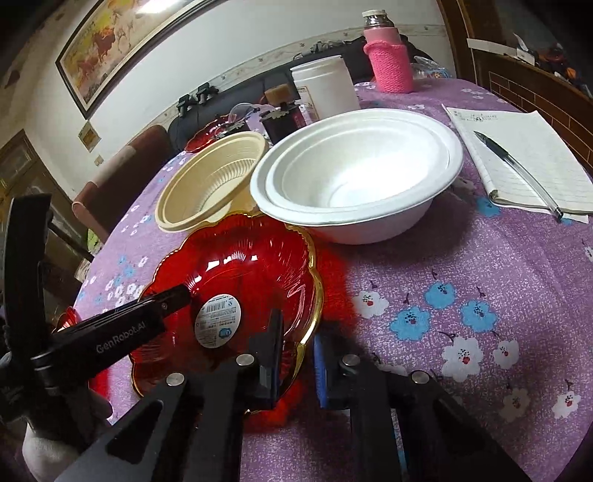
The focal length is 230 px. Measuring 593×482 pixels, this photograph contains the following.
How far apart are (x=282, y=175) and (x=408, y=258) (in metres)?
0.111

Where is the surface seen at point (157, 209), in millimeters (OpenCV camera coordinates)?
(-153, -52, 222)

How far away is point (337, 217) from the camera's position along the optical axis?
0.330 ft

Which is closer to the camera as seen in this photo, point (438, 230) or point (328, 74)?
point (438, 230)

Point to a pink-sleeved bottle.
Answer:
[389, 62]

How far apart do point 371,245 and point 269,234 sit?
73mm

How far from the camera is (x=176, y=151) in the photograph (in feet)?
4.525

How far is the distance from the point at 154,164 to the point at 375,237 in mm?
1788

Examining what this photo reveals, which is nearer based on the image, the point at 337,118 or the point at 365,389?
the point at 365,389

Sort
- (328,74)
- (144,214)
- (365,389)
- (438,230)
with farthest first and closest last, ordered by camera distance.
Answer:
(144,214)
(328,74)
(438,230)
(365,389)

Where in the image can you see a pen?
(508, 160)

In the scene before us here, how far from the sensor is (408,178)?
14.7 cm

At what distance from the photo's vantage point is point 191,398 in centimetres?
6.1

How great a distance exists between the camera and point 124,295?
0.784ft

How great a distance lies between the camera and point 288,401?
10.5cm

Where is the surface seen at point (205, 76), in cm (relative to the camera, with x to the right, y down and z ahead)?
(-62.7, -129.0, 117.2)

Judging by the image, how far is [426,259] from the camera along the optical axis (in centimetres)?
12.5

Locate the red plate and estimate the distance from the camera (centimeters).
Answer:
(241,281), 17.1 centimeters

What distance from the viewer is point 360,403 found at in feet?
0.183

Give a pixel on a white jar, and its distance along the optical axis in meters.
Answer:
(326,88), 0.251 meters

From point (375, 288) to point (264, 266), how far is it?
0.267 ft
